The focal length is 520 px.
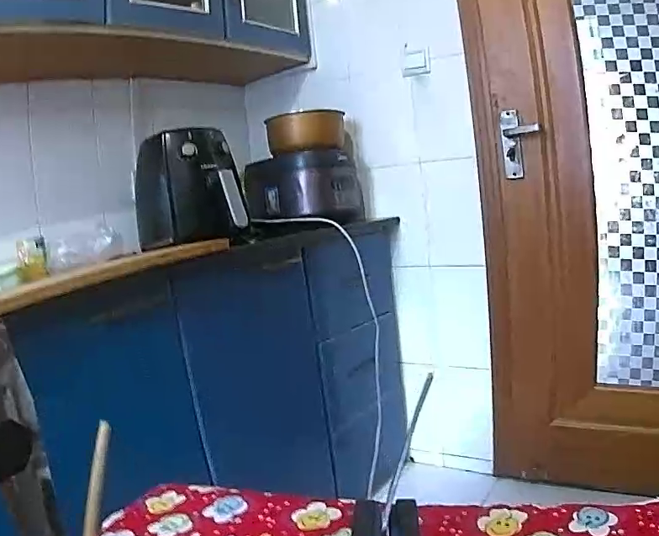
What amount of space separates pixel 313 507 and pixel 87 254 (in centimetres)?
80.5

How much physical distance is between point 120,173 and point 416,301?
3.047ft

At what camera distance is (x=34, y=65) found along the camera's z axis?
3.342 ft

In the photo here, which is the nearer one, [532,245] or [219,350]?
[219,350]

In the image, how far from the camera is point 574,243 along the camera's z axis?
1.190 m

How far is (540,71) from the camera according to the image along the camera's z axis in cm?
116.9

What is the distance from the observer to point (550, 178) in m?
1.199

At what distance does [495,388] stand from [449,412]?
0.648 feet

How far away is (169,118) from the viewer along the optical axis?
1480 mm

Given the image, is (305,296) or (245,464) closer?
(245,464)

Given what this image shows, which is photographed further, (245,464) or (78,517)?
(245,464)

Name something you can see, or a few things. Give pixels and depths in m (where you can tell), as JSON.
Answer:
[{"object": "chopstick", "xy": [95, 499], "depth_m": 0.183}, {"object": "spoon", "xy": [13, 415], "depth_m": 0.150}, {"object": "metal fork", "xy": [408, 448]}]

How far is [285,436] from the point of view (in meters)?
1.112

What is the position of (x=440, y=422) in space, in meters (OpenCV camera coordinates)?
(0.341, 0.474, 1.516)

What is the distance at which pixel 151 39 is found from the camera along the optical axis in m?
1.111

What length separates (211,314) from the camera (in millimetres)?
952

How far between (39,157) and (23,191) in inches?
3.84

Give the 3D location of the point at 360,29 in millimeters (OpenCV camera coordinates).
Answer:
(75, -738, 1460)
